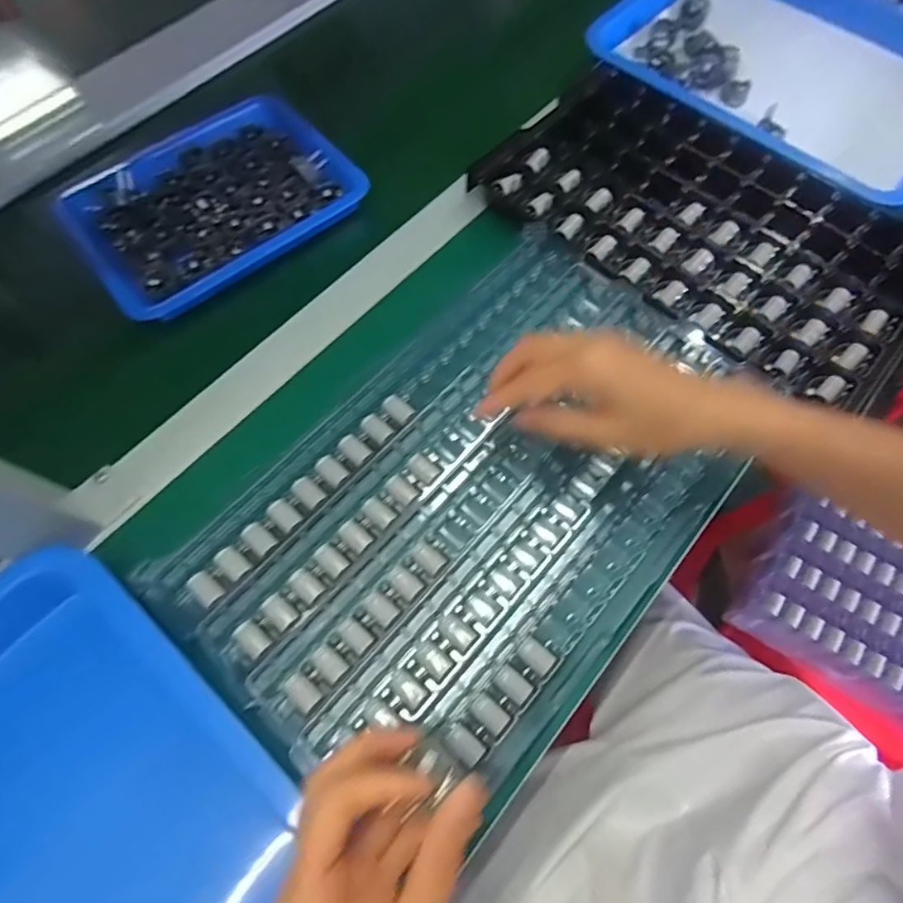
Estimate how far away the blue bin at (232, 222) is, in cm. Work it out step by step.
Endpoints: (95, 274), (330, 141)
True span ≈ 23.0 cm
Span in the image = √((330 - 95)² + (274 - 141)²) = 270 px
Focal length ≈ 540 px
Depth = focal length · true span / span in the image = 540 · 23.0 / 270 = 46.0 cm
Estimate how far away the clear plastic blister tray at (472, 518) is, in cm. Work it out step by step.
Endpoints: (263, 745), (718, 353)
True span ≈ 39.3 cm
Span in the image = √((718 - 263)² + (745 - 353)²) = 601 px
Depth = focal length · true span / span in the image = 540 · 39.3 / 601 = 35.3 cm
